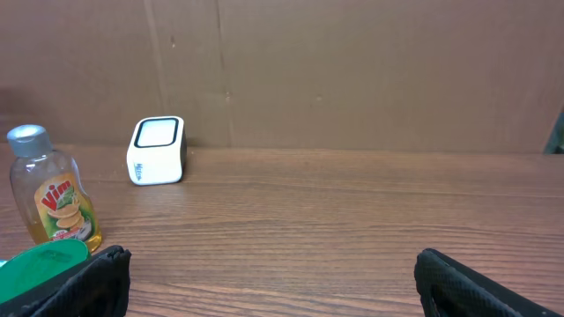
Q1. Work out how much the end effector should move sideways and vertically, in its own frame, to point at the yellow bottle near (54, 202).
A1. Left 24.5 centimeters; down 10.1 centimeters

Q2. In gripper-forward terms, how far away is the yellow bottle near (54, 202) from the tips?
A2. 18.4 centimeters

